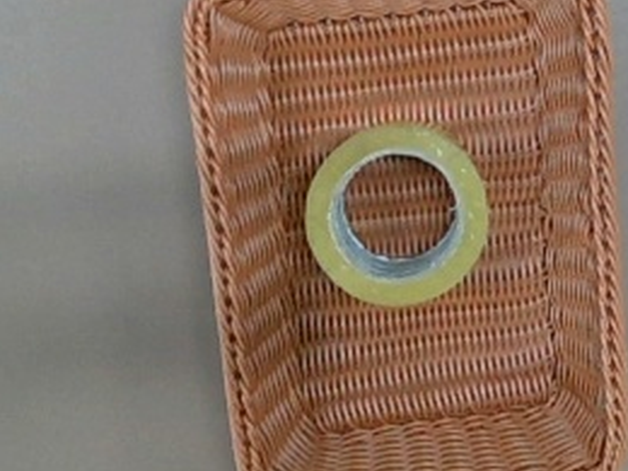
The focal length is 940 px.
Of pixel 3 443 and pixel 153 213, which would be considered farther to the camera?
pixel 3 443

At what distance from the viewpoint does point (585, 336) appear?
0.579m

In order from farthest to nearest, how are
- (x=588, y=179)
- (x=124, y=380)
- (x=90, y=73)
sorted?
(x=124, y=380)
(x=90, y=73)
(x=588, y=179)

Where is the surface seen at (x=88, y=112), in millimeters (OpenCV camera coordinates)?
(-144, -81, 634)

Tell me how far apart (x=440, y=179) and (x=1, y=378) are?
32.9cm

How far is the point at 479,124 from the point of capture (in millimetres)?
591

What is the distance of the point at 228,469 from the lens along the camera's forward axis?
26.45 inches

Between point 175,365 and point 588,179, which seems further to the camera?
point 175,365

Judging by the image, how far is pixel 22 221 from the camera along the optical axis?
0.656m

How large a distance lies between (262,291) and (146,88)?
151 mm

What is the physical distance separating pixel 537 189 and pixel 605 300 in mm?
88

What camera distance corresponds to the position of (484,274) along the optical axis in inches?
24.21

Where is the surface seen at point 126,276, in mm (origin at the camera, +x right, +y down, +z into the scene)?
(-122, 26, 654)

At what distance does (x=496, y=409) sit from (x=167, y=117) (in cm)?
29.3

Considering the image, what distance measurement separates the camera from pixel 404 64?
590 millimetres

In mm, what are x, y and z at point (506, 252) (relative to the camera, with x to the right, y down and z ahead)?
(127, 11, 609)

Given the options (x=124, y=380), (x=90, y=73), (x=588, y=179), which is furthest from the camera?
(x=124, y=380)

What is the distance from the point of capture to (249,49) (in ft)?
1.939

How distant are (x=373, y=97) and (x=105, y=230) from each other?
0.655 ft

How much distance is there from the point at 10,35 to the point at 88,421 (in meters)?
0.264

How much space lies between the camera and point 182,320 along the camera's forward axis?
2.146 ft

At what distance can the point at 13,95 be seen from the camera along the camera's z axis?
2.096 feet

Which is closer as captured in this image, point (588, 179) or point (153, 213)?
point (588, 179)
